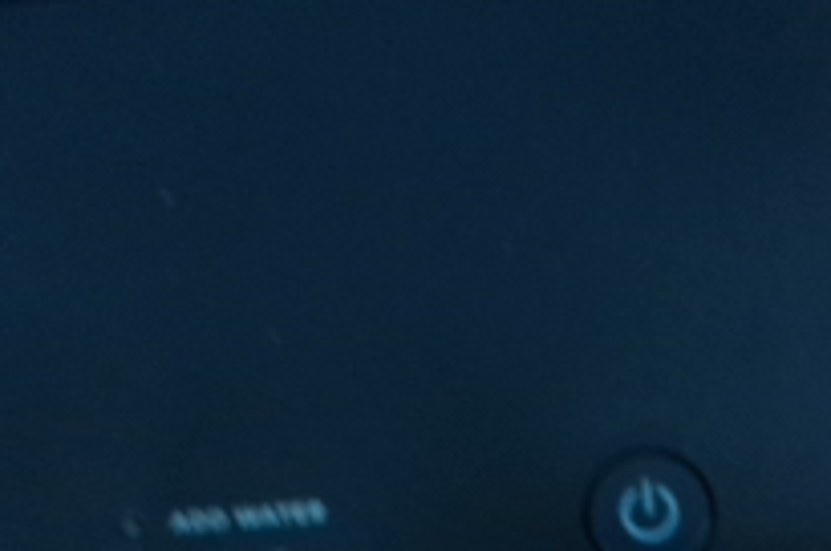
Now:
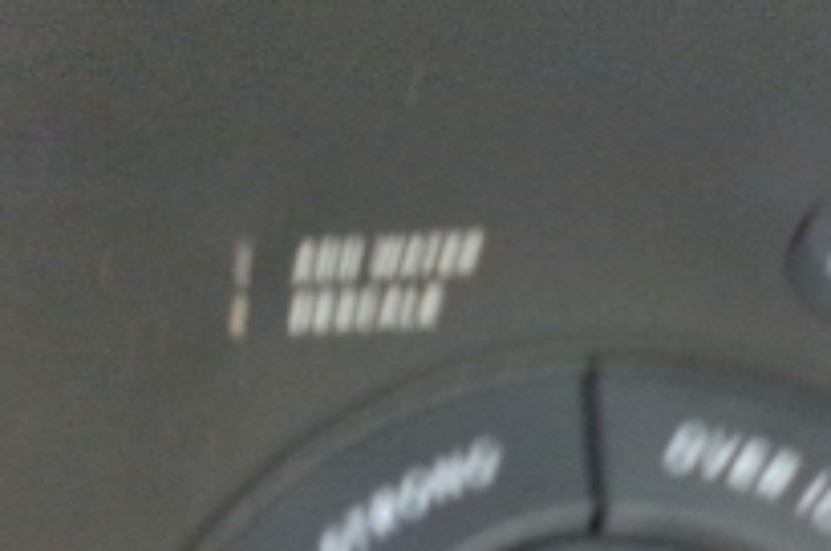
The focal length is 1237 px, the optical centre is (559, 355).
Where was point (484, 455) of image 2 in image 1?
out of view
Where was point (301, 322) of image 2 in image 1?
out of view
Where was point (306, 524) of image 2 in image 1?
out of view
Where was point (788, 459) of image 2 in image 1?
out of view
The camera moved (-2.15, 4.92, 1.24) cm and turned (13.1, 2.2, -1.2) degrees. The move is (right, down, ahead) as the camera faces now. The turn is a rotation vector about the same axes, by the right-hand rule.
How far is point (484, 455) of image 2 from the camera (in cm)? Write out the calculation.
Same point in image 1: out of view, so can't triangulate
Estimated depth ≈ 8.8 cm
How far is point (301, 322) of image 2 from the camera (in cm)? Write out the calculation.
Same point in image 1: out of view, so can't triangulate
Estimated depth ≈ 9.6 cm
